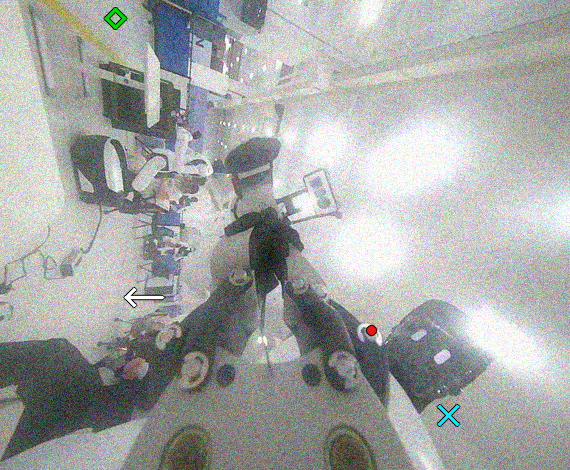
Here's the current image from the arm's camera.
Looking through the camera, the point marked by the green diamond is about 2.63 m away.
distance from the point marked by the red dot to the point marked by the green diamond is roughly 4.41 m
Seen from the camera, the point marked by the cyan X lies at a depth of 3.21 m.
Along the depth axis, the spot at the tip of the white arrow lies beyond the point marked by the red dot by 3.52 m.
